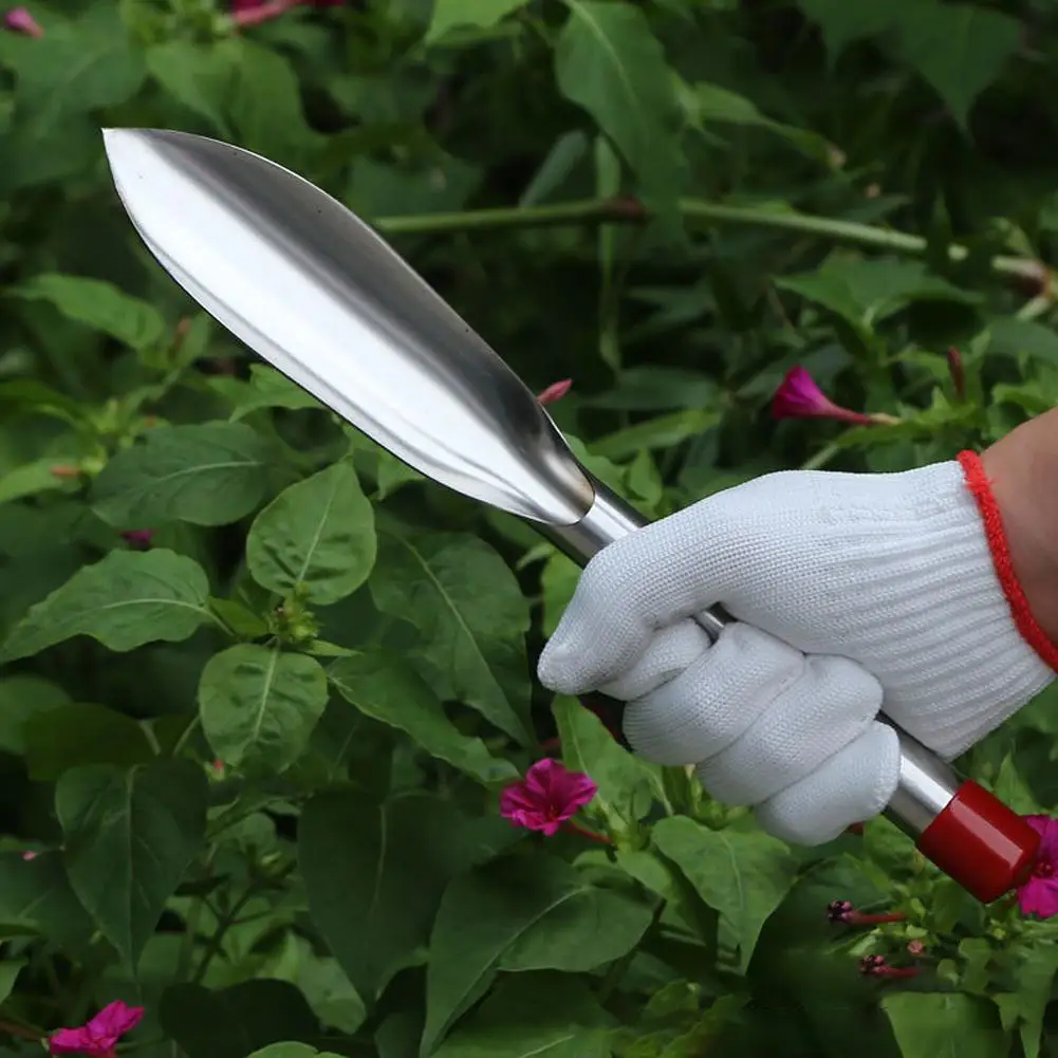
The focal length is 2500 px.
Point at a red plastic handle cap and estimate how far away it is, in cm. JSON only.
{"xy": [981, 843], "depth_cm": 67.7}
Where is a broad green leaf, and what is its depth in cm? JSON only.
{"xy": [459, 618], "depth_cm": 79.9}
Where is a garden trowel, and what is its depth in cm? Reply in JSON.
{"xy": [440, 395], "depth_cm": 70.7}
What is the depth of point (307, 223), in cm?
71.1
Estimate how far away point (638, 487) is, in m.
0.841
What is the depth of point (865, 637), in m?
0.720
